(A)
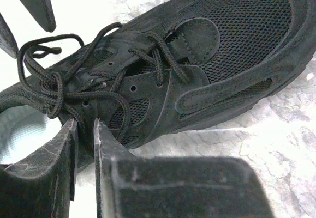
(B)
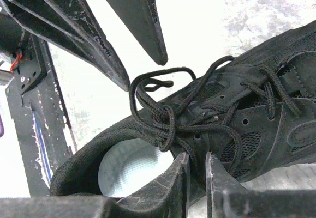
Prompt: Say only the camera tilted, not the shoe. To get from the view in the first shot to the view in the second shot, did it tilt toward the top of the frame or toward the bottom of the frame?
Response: toward the top of the frame

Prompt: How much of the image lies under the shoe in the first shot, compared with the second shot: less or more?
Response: more

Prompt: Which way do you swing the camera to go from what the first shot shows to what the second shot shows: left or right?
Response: left

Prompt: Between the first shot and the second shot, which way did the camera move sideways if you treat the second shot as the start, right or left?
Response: right

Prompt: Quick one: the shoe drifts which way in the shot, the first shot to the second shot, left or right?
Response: right

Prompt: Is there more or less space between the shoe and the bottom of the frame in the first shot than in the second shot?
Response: more

